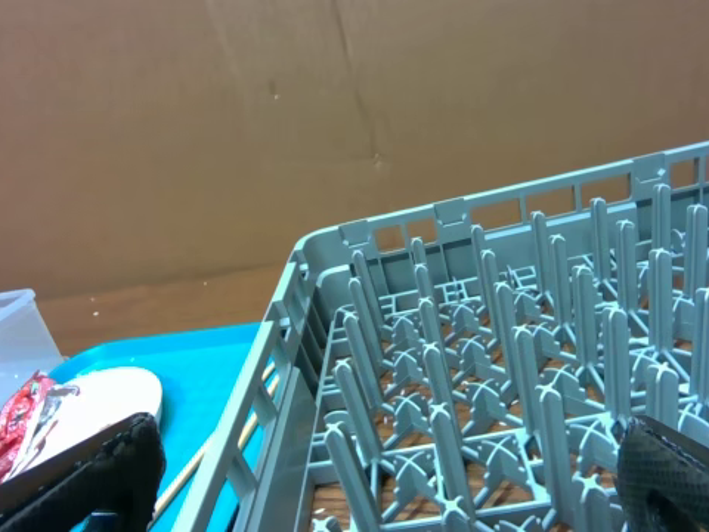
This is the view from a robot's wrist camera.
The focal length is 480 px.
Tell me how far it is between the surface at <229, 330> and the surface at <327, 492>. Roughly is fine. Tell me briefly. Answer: Approximately 25 cm.
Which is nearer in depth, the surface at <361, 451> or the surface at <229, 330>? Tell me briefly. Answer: The surface at <361, 451> is nearer the lens.
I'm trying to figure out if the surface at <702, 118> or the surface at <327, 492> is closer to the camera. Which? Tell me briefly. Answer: The surface at <327, 492>, by the look of it.
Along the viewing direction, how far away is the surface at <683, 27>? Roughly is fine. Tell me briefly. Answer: Its depth is about 45 cm.
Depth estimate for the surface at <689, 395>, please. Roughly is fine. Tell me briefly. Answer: The camera is 28 cm from the surface at <689, 395>.
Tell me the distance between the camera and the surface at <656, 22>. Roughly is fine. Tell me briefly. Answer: I'd estimate 46 cm.
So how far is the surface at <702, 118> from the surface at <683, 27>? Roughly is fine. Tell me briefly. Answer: 10 cm or so.
